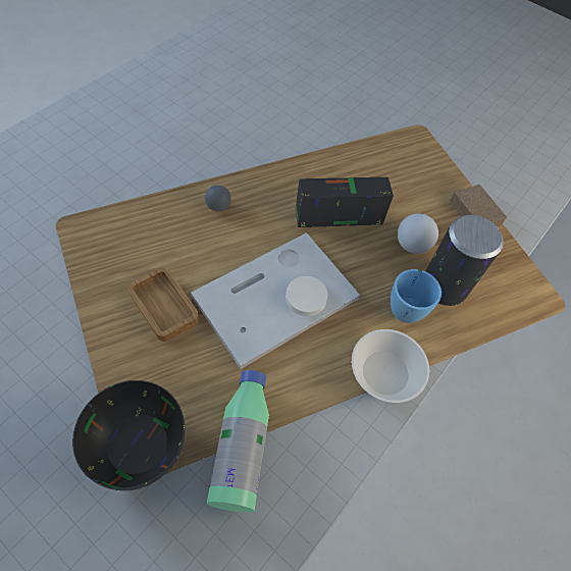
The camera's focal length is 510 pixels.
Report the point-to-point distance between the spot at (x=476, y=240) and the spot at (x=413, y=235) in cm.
11

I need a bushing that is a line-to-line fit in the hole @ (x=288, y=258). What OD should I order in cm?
3

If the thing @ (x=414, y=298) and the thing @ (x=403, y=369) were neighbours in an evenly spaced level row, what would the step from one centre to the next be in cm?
10

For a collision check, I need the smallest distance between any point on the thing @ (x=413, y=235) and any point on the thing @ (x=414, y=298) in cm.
5

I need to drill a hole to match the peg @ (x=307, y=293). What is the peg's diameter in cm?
5

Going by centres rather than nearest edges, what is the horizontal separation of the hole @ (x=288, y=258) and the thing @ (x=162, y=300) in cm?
18

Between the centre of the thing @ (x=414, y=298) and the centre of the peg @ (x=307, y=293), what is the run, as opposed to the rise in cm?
14

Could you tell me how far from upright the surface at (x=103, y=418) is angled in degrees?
38

